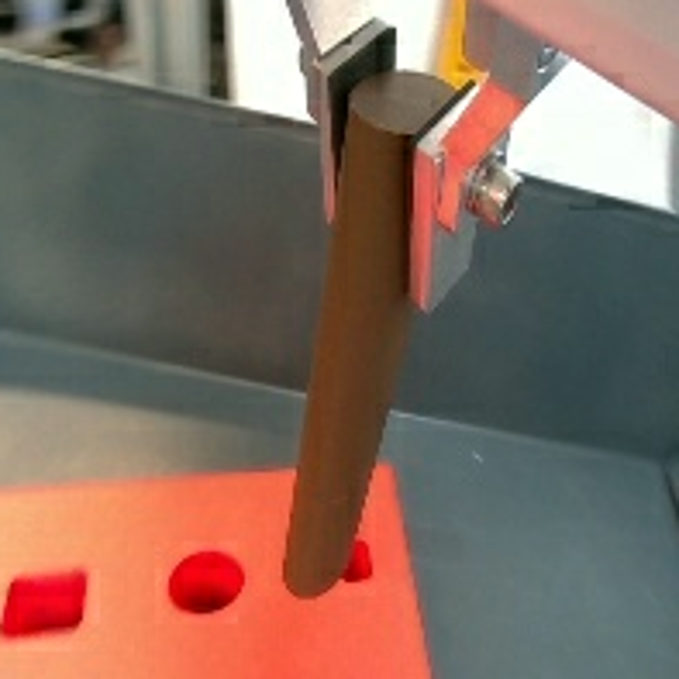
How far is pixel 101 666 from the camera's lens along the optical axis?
9.82 inches

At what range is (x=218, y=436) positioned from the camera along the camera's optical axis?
1.266 ft

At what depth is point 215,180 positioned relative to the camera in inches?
14.22

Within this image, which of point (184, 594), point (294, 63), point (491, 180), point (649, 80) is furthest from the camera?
point (294, 63)

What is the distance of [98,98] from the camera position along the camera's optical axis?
0.346 metres

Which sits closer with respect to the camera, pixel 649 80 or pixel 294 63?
pixel 649 80

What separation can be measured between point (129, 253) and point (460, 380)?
25.0 cm

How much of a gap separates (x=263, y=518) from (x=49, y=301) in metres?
0.217

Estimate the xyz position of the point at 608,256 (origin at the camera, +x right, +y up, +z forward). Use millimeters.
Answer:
(186, 43, 362)

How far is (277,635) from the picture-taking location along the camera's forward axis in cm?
26.6

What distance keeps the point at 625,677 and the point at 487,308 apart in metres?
0.200

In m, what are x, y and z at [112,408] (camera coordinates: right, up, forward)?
(-0.160, -0.037, 0.386)

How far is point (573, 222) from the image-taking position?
35.5 cm

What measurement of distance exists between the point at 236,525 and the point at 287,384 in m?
0.129

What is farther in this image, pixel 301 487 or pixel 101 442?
pixel 101 442

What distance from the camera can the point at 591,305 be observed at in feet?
1.237

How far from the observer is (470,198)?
11.5 cm

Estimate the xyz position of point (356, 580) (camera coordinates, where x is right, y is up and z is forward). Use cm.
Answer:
(1.0, -10.5, 30.9)

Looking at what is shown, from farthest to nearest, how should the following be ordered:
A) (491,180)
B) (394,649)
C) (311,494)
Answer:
1. (394,649)
2. (311,494)
3. (491,180)

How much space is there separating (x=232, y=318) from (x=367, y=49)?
286 millimetres

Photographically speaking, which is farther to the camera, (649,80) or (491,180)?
(491,180)

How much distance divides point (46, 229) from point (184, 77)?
0.407 feet

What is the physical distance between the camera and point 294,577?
0.213 meters
